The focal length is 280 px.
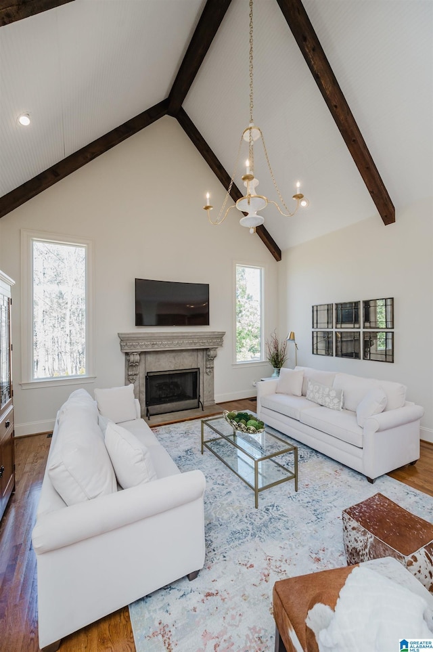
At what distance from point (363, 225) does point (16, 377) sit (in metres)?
5.52

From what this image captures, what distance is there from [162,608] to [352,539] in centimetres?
111

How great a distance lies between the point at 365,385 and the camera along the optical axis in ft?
10.6

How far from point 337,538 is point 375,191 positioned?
3974mm

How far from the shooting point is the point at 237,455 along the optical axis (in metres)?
2.90

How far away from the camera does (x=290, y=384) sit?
4.02 m

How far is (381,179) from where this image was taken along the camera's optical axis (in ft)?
12.4

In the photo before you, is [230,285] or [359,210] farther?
[230,285]

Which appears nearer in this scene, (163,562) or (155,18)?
(163,562)

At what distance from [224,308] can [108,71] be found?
11.9 feet

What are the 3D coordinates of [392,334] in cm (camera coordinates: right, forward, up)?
(250, 396, -12)

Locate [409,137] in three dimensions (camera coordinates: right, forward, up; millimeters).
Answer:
(2216, 3205, 2158)

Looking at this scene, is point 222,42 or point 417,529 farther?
point 222,42

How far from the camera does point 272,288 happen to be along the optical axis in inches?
236

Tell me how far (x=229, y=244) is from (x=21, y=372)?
13.1ft

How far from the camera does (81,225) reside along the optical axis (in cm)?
415

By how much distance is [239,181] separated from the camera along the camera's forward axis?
5.17 metres

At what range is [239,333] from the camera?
5.61 meters

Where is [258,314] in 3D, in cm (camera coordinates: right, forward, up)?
(89, 589, 24)

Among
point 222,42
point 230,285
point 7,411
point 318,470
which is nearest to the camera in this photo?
point 7,411

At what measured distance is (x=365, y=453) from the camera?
262cm

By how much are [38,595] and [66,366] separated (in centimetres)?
328

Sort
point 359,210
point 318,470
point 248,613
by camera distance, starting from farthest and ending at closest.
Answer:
point 359,210 > point 318,470 > point 248,613
